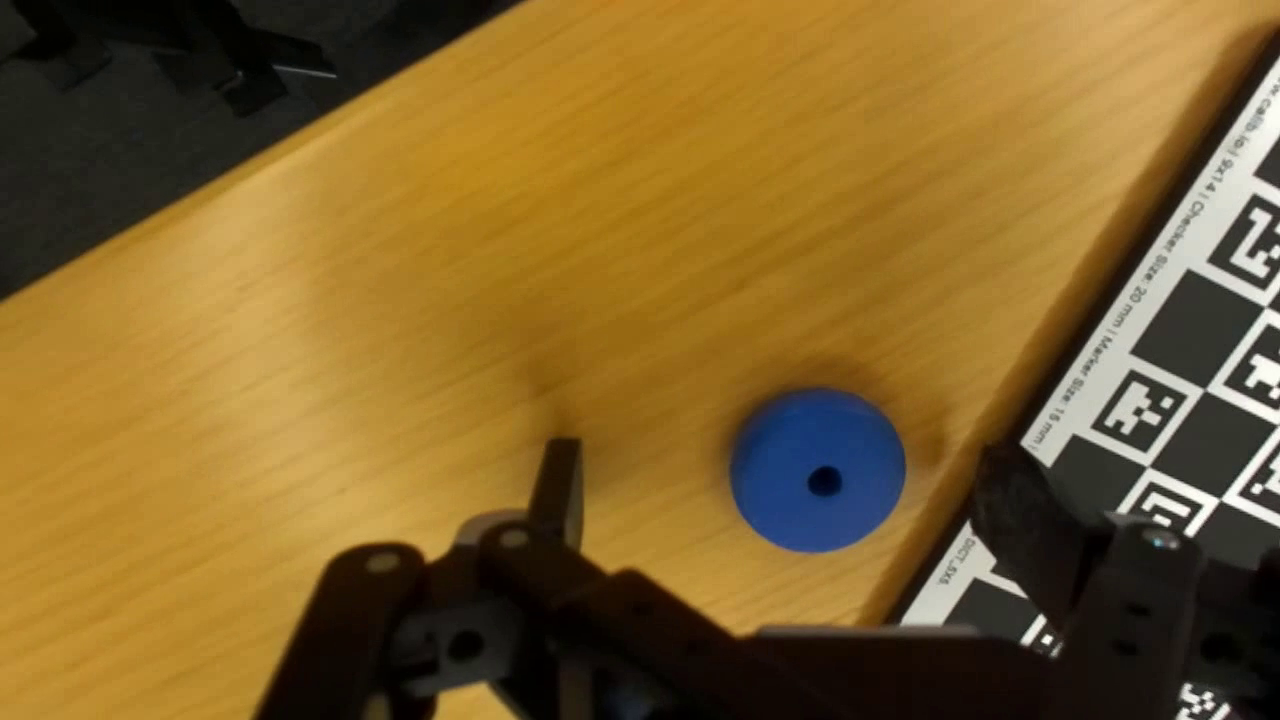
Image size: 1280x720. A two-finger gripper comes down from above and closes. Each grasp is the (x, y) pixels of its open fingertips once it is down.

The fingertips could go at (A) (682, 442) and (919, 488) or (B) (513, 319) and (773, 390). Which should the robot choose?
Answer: A

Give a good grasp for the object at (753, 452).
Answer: [[693, 525], [930, 387]]

